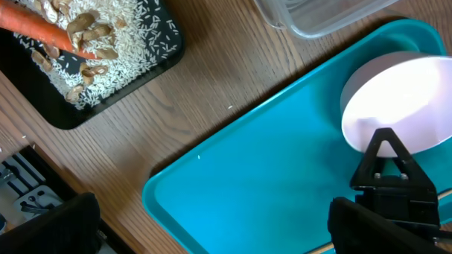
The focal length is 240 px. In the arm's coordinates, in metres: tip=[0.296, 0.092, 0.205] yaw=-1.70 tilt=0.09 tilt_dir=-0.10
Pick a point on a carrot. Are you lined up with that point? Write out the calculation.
Carrot: pixel (4, 14)
Where the gripper would land: (215, 85)
Error right in the picture ≈ -0.217 m
Error up in the picture ≈ 0.079 m
Picture right, in the arm's axes = (cos(yaw), sin(yaw)) = (cos(-1.70), sin(-1.70)) = (-0.129, -0.992)
Picture up, in the arm's axes = (-sin(yaw), cos(yaw)) = (0.992, -0.129)
Move = error right × picture right + error up × picture up = -0.217 × (-0.129, -0.992) + 0.079 × (0.992, -0.129) = (0.106, 0.205) m
Target = tip + move = (0.296, 0.092) + (0.106, 0.205) = (0.402, 0.297) m
Length of the move = √(0.106² + 0.205²) = 0.231 m
Lined up (within 0.02 m)? 0.231 ≥ 0.02, so no
